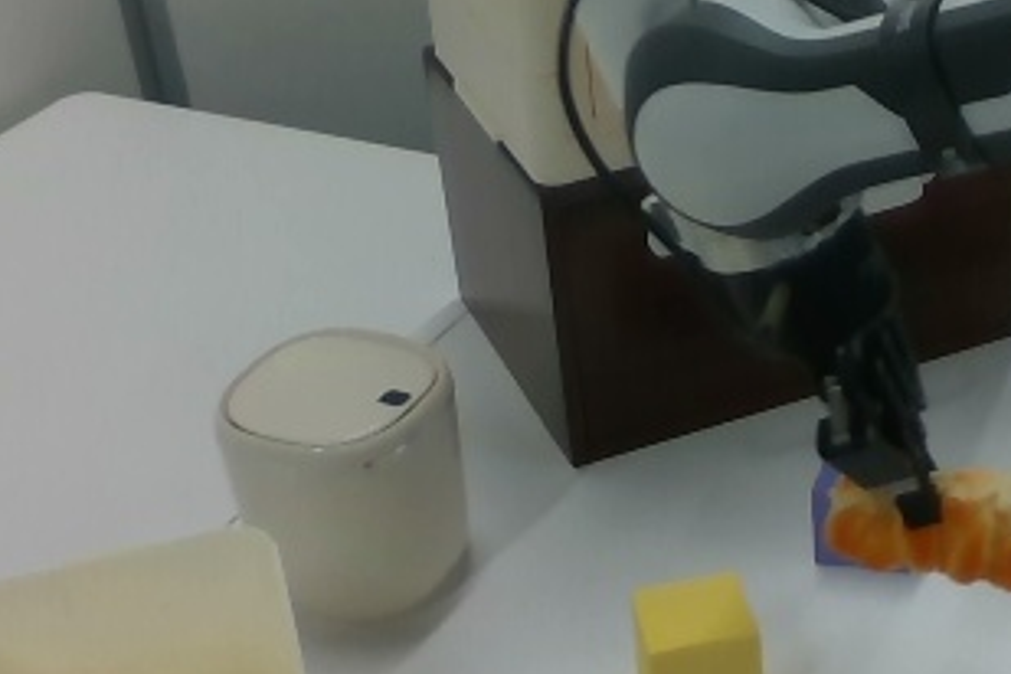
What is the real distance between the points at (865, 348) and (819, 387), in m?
0.038
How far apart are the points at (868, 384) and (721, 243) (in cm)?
10.8
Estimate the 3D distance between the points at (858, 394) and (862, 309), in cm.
4.2
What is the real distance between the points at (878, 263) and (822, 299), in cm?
3.8
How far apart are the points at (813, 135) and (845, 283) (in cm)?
19.2
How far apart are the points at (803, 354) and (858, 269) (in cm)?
5.0
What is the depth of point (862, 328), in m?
0.957
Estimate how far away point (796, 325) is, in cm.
95.5
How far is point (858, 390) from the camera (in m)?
0.965
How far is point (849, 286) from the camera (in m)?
0.949
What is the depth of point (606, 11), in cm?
89.0
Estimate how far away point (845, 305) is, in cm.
95.1
